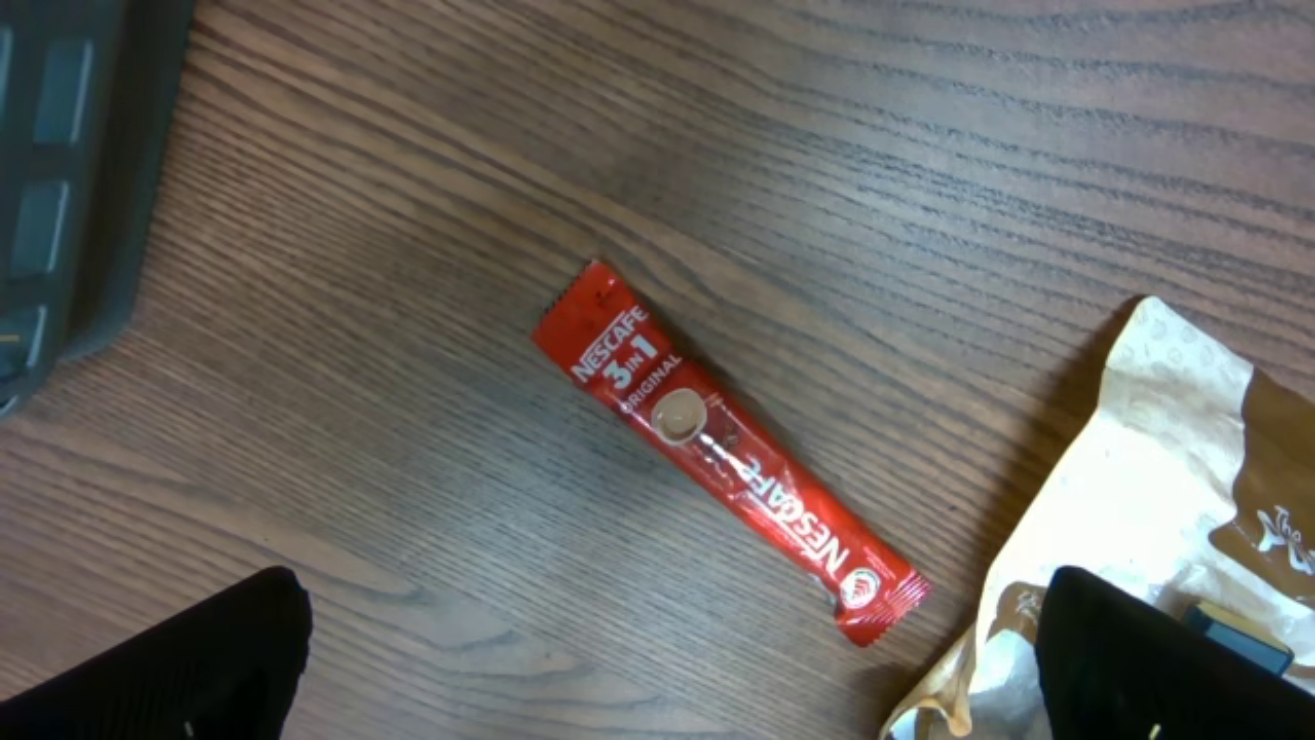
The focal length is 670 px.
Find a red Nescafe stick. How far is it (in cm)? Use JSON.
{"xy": [600, 336], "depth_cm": 20.8}
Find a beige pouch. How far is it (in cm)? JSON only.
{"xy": [1172, 506], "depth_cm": 18.5}
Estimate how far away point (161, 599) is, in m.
0.266
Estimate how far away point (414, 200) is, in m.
0.210
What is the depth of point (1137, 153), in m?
0.188
